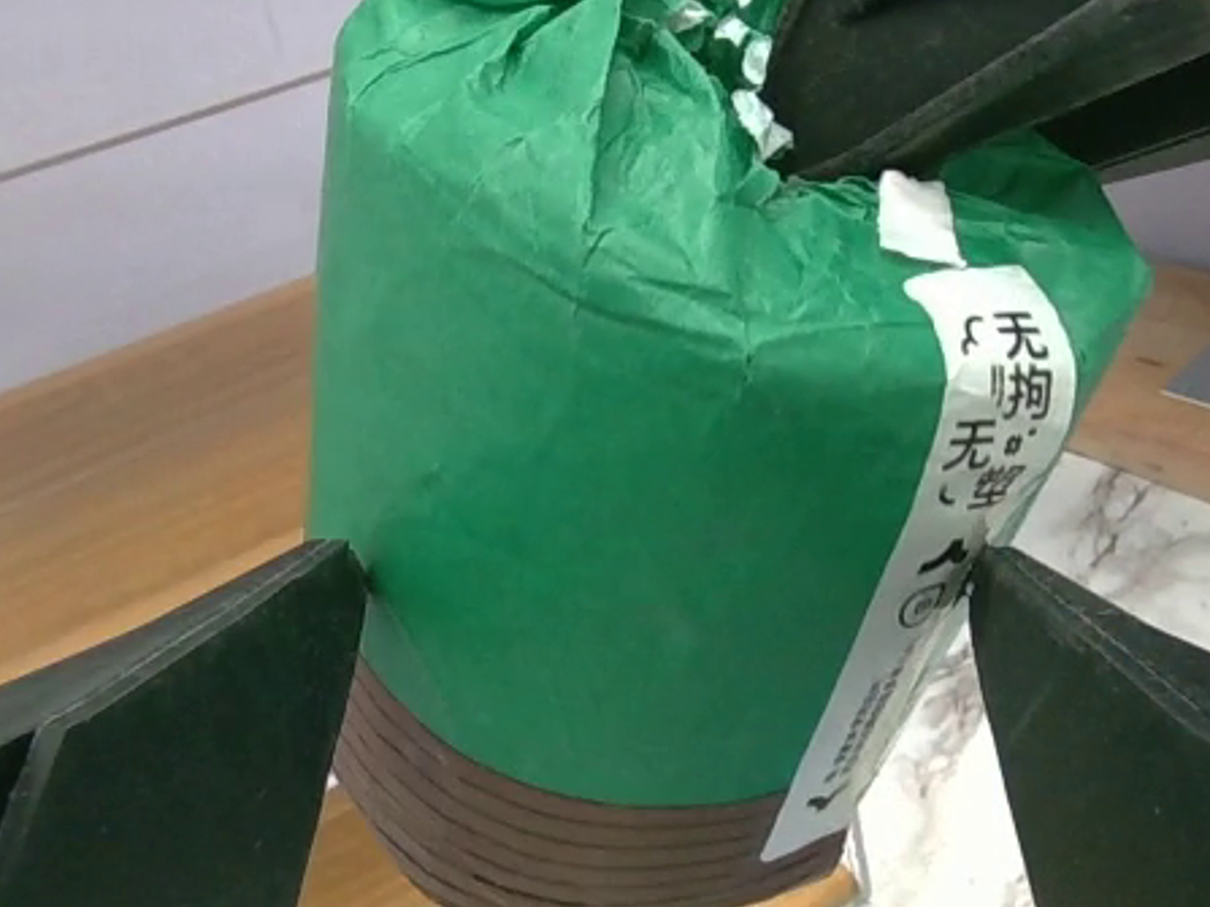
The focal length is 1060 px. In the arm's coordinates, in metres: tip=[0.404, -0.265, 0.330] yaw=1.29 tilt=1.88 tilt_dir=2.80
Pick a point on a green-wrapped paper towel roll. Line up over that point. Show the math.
Green-wrapped paper towel roll: pixel (680, 423)
Where the gripper would land: (651, 576)
Gap right in the image ≈ 0.011 m
Gap up in the image ≈ -0.022 m, after correcting for the viewing angle (in raw pixels, the point is above the landing spot)
Image right, in the arm's axes = (cos(yaw), sin(yaw)) = (cos(1.29), sin(1.29)) = (0.277, 0.961)
Image up, in the arm's axes = (-sin(yaw), cos(yaw)) = (-0.961, 0.277)
Move = gap right × image right + gap up × image up = 0.011 × (0.277, 0.961) + (-0.022) × (-0.961, 0.277) = (0.024, 0.004) m
Target = tip + move = (0.404, -0.265) + (0.024, 0.004) = (0.428, -0.261) m
Distance to move = √(0.024² + 0.004²) = 0.024 m
Already lined up (within 0.02 m)? 0.024 ≥ 0.02, so no
